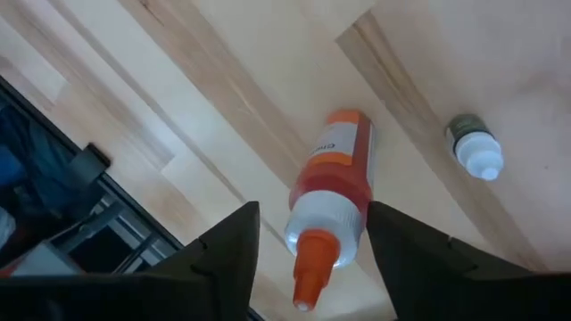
### please estimate depth for the orange food coloring bottle near column 332, row 193
Around 99 mm.

### In the actual world, the orange food coloring bottle near column 332, row 193 is how far from the white cap near column 472, row 148?
Around 80 mm.

### Where along the depth axis is the white cap near column 472, row 148, counting from the camera?
Around 133 mm.

### So how far away from us is the point at column 119, row 133 in this picture?
Around 241 mm.

### distance from camera to the point at column 474, row 37?
Around 140 mm.

